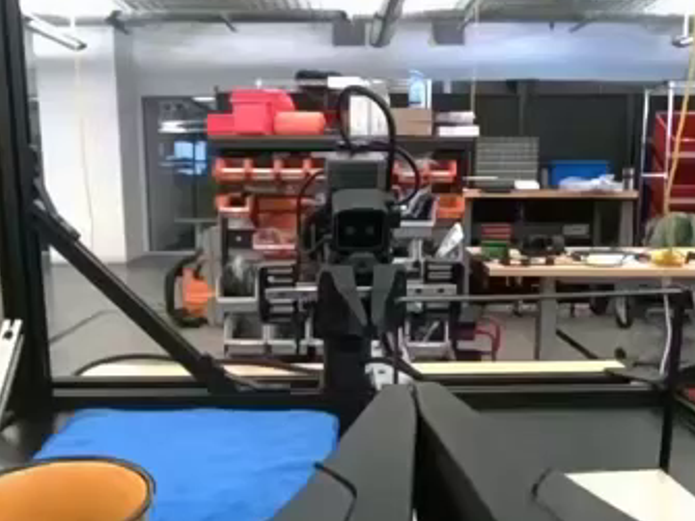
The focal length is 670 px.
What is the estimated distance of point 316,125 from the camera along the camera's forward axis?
8.117ft

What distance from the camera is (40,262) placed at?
0.742 meters

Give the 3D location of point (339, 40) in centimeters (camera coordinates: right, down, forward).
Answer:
(-6.5, -165.3, 515.4)

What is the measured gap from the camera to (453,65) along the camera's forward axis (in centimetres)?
508.0

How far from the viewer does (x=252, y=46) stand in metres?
5.191

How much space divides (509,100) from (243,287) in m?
2.830

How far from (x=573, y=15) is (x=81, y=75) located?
3.679m

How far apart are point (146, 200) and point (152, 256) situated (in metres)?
0.438

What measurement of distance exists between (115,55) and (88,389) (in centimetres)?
490.8

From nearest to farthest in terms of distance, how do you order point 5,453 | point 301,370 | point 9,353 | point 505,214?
1. point 5,453
2. point 9,353
3. point 301,370
4. point 505,214

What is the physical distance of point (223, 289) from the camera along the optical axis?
2479mm

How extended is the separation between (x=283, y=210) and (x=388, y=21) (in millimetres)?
3056

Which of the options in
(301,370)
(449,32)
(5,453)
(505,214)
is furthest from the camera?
(449,32)

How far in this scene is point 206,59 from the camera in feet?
17.036

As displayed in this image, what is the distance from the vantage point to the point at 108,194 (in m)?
5.140

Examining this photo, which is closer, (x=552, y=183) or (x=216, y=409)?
(x=216, y=409)

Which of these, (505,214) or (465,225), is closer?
(465,225)

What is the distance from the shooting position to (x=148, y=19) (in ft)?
16.858

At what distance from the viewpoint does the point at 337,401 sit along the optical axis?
2.408 feet

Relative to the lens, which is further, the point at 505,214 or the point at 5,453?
the point at 505,214

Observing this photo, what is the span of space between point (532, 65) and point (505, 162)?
1.325m

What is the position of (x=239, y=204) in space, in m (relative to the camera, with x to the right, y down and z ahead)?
(-0.403, -0.205, 2.513)

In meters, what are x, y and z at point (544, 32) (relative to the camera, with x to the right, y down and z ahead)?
(1.459, -1.685, 5.063)
